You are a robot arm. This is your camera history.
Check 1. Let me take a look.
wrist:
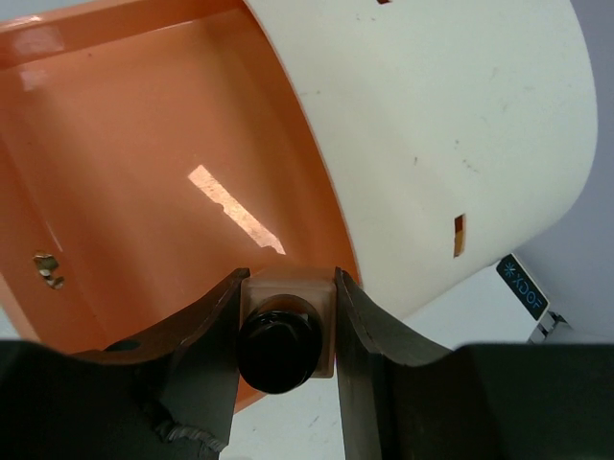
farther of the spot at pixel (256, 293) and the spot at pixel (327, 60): spot at pixel (327, 60)
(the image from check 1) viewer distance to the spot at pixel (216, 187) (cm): 19.8
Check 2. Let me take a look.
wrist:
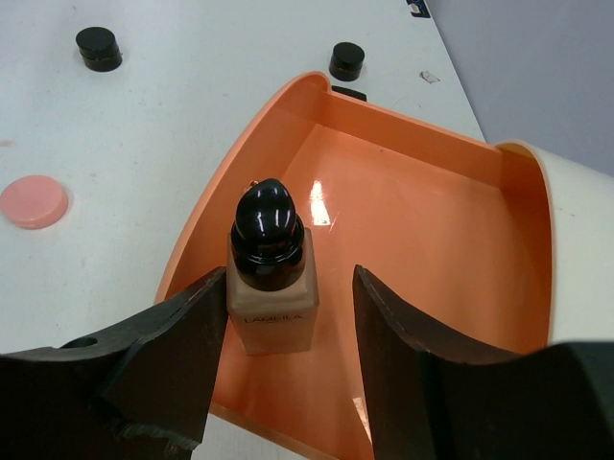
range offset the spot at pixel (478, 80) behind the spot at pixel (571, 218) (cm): 40.0
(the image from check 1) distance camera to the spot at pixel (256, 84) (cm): 19.7
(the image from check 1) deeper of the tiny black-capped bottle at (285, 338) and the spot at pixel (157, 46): spot at pixel (157, 46)
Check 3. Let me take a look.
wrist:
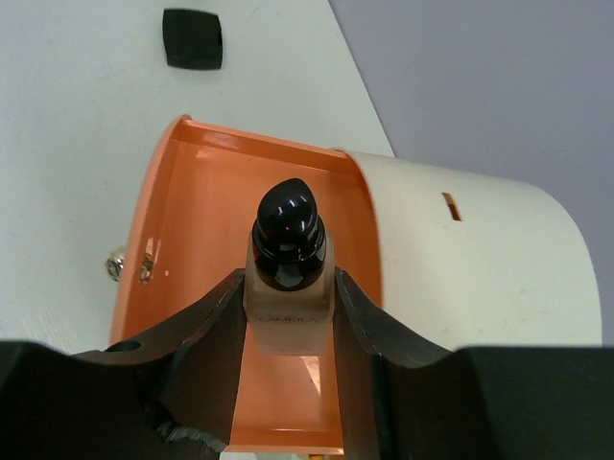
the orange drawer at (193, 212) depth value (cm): 25.1
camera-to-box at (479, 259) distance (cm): 21.5
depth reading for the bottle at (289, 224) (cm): 10.3
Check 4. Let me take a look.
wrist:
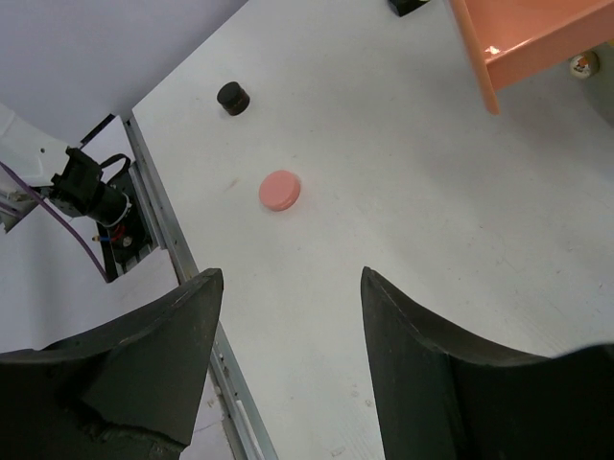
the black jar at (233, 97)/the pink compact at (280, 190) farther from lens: black jar
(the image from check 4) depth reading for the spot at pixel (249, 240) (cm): 50.2
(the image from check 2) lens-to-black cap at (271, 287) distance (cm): 12.4
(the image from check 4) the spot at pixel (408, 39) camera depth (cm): 52.5
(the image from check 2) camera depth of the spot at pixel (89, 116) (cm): 44.2
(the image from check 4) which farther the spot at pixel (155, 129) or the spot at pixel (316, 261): spot at pixel (155, 129)
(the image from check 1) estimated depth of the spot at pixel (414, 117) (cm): 14.8
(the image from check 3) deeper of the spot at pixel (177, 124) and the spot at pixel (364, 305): spot at pixel (177, 124)
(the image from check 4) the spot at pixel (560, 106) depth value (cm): 38.5
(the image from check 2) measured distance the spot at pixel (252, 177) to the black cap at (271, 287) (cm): 7.1
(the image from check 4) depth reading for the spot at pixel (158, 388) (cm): 8.7
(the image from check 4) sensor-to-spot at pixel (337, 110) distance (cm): 52.9
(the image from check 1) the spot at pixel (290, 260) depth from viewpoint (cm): 21.3
